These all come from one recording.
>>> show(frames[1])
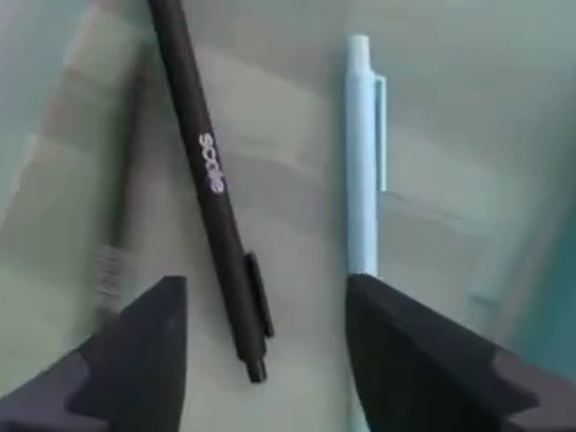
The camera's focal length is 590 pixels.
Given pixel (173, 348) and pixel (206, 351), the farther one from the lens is pixel (206, 351).
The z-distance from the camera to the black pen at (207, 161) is 7.1 inches.
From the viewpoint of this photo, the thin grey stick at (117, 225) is 7.3 inches away.
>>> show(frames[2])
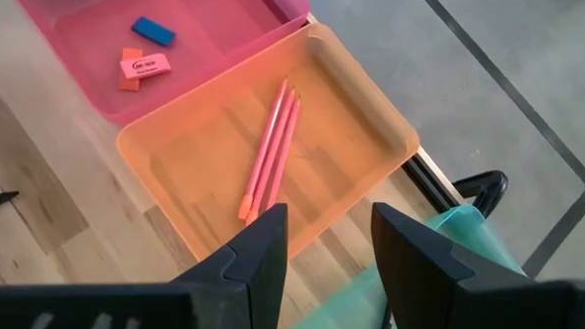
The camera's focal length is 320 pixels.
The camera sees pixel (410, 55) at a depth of 60.5 inches.
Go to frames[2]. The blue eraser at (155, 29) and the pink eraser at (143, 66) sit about 2.2 inches from each other.
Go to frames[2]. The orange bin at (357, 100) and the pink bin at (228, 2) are 8.6 inches apart.
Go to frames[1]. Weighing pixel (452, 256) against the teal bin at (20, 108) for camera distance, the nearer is the teal bin at (20, 108).
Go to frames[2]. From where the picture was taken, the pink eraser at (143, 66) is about 14.5 inches away.
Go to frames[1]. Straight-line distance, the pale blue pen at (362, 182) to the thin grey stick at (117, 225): 3.2 inches.
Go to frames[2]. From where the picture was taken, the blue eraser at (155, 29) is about 15.3 inches away.
